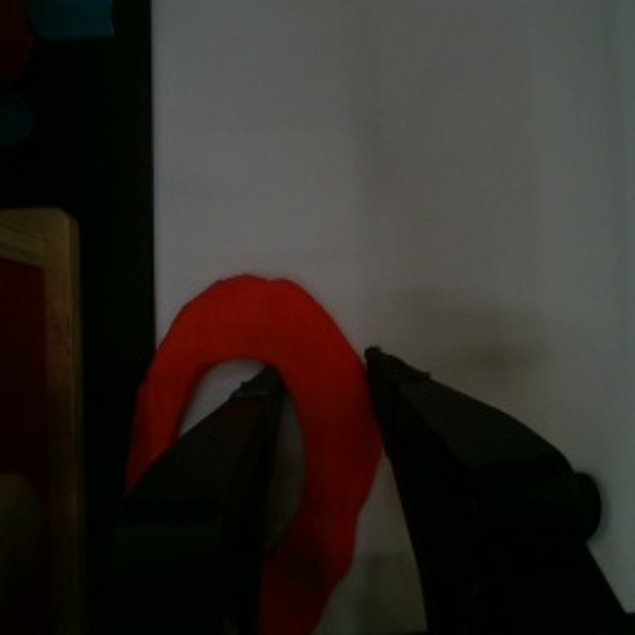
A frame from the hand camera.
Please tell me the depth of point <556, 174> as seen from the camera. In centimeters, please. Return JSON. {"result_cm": 15.8}
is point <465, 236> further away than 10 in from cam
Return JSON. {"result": false}
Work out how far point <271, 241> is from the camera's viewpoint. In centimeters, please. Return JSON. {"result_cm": 15.1}
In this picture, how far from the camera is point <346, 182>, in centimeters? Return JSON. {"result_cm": 15.2}
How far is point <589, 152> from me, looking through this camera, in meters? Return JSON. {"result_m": 0.159}
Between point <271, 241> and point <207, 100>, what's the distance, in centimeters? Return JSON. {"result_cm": 4.7}
